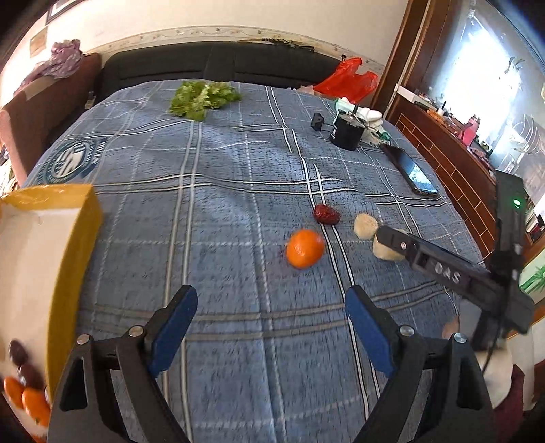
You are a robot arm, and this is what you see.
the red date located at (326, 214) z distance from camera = 0.22 m
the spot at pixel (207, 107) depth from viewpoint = 0.36 m
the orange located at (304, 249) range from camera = 0.17 m
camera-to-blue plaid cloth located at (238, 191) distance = 0.23 m
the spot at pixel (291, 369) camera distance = 0.13 m
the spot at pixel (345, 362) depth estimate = 0.14 m
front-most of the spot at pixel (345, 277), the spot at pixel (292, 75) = The spot at pixel (345, 277)
